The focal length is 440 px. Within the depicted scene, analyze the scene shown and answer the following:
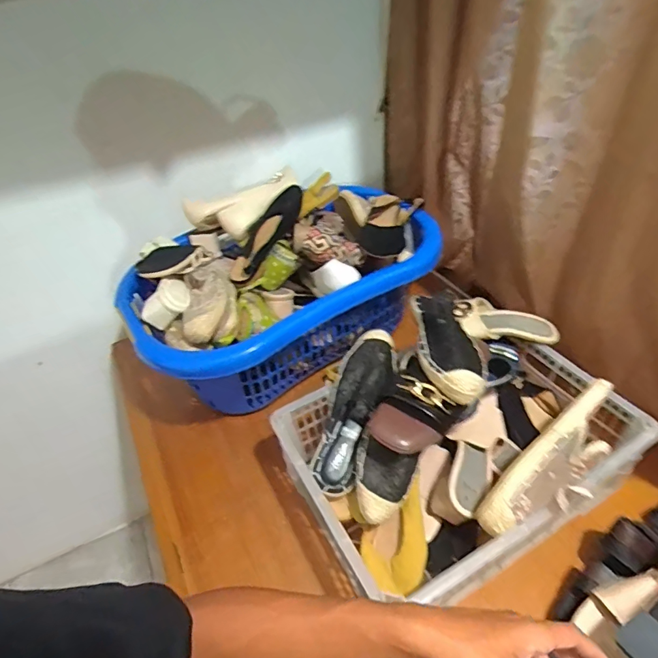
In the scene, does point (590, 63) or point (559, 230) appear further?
point (559, 230)

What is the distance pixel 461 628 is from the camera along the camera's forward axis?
0.331 metres

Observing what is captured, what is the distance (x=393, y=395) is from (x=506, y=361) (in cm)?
22.2

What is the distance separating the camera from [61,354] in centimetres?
100.5

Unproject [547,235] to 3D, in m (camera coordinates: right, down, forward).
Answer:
(0.346, -0.149, 0.695)

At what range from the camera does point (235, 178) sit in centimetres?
101.6

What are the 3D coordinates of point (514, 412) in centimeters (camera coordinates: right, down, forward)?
(29.3, 13.1, 69.0)

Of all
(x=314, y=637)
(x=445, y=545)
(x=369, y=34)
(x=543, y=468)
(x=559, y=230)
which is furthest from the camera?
(x=369, y=34)

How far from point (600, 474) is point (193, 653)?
49.4 centimetres

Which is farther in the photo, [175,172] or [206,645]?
[175,172]

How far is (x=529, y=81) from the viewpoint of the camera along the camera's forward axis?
1.939 feet

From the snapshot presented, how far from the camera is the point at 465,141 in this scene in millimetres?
899

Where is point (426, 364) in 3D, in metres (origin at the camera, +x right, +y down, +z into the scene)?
(0.123, 0.045, 0.552)

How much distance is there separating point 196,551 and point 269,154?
820 millimetres

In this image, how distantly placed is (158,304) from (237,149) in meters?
0.443

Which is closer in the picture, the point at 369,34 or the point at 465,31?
the point at 465,31

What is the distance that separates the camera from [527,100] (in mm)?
613

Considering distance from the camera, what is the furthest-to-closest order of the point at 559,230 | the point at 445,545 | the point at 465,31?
the point at 465,31
the point at 559,230
the point at 445,545

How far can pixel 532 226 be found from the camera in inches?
27.30

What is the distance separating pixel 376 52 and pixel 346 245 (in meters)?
0.469

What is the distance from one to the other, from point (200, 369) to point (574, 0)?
652mm

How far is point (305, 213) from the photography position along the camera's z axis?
2.896 ft

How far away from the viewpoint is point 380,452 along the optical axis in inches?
22.54
